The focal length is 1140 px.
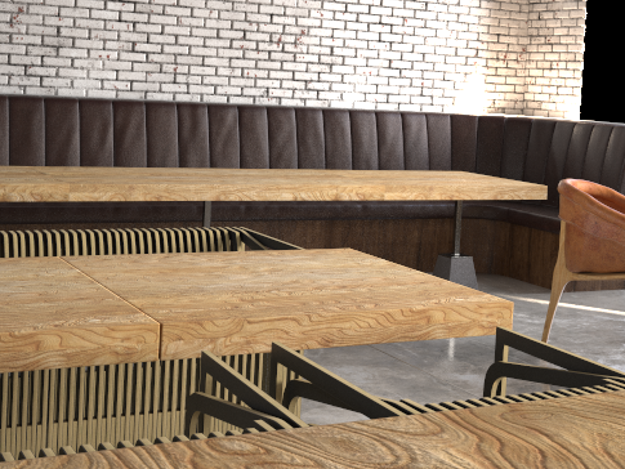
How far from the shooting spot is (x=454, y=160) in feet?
28.6

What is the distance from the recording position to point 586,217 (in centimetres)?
546

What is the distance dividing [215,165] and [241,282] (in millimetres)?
4692

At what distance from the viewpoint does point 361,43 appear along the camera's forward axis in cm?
886

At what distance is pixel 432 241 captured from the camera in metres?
8.24

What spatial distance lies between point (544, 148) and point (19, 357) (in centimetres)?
644

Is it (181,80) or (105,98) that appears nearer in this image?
(105,98)

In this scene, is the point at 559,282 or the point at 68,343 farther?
the point at 559,282

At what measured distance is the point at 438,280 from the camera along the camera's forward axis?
11.4 feet

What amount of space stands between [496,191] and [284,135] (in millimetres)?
1845

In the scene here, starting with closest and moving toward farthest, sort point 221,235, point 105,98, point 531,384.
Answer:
1. point 221,235
2. point 531,384
3. point 105,98

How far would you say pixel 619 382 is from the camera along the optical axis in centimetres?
250

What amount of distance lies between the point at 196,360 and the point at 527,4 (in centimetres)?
630

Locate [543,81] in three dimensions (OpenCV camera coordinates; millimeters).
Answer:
(1919, -1268, 9338)

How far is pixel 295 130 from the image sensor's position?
8.19 metres

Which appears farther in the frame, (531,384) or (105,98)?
(105,98)

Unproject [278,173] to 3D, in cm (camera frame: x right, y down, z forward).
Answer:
(-20, -38, 707)

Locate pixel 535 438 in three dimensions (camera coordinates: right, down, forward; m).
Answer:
(0.19, 0.18, 1.00)

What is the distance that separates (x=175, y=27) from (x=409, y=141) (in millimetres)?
1908

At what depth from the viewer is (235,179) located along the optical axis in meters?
6.49

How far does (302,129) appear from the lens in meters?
8.21

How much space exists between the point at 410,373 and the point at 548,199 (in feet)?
11.2

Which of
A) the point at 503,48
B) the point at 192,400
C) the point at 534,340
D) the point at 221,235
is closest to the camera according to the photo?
the point at 192,400
